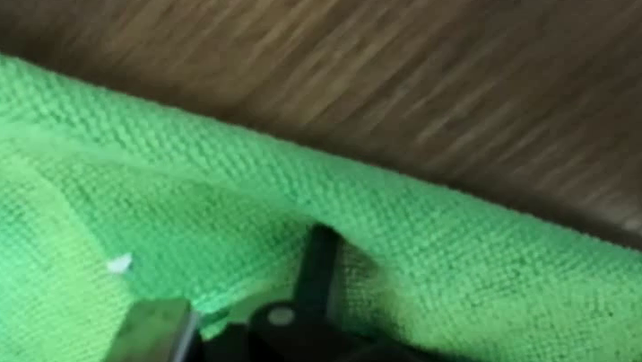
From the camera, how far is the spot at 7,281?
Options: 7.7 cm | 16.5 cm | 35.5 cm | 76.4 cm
16.5 cm
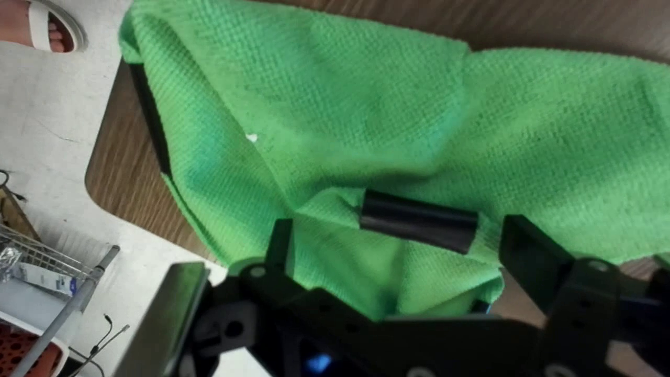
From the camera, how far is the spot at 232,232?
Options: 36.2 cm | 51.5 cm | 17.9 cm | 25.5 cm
17.9 cm
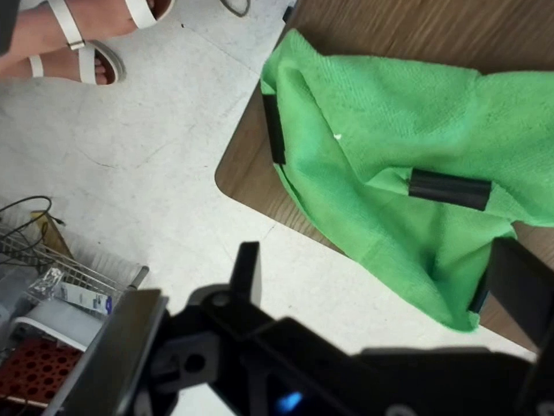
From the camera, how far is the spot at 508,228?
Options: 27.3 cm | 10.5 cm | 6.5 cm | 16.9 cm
27.3 cm
